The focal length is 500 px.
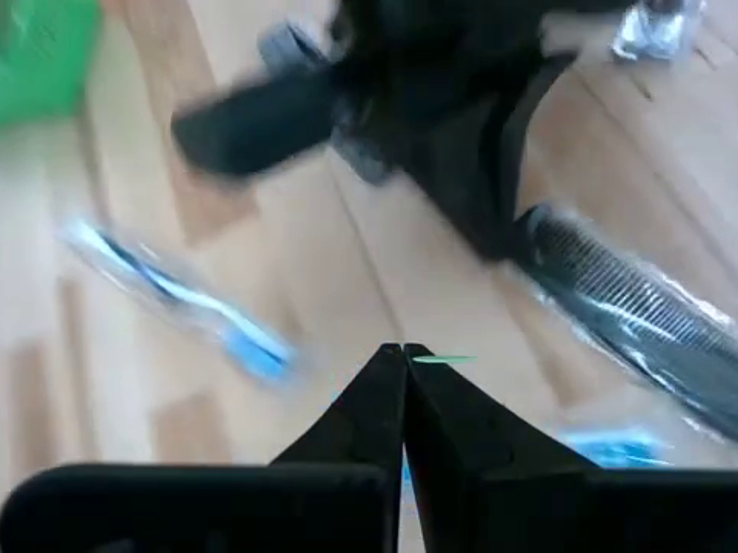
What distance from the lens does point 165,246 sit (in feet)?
0.90

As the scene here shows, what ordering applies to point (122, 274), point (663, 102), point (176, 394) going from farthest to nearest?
point (122, 274), point (176, 394), point (663, 102)

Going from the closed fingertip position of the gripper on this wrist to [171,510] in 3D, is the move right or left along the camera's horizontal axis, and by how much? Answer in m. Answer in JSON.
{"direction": "left", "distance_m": 0.022}

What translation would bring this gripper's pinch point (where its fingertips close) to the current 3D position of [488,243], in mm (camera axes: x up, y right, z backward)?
(32, 40, -91)

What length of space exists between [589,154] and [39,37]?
0.32 meters

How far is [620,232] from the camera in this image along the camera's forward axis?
20.2 cm

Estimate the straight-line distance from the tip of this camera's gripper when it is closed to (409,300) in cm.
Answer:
11.2

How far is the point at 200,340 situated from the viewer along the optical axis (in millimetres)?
247

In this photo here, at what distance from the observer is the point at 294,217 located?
253 millimetres

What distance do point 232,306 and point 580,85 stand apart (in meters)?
0.19

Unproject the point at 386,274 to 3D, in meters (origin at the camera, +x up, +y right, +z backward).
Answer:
(0.001, 0.008, -0.228)

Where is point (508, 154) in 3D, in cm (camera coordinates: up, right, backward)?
(4.5, 5.1, -18.4)

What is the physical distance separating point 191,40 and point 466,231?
0.24m

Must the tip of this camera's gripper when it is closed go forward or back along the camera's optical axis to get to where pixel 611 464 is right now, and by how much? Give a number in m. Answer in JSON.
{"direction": "forward", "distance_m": 0.059}

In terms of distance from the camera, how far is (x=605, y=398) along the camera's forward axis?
7.30 inches

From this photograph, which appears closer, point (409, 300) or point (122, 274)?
point (409, 300)

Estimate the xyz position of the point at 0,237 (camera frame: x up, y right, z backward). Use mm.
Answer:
(26, -242, -319)

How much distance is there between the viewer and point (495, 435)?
0.218ft

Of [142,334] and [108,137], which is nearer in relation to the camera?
[142,334]

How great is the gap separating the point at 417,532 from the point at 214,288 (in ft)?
0.49

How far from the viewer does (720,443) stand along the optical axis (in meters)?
0.17

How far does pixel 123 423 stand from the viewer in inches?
9.69

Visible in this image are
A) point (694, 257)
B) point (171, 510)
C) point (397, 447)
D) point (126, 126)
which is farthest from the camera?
point (126, 126)

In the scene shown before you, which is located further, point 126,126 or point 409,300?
point 126,126

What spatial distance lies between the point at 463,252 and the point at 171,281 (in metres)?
0.15

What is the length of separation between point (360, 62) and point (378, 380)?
0.332ft

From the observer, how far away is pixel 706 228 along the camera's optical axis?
0.633 feet
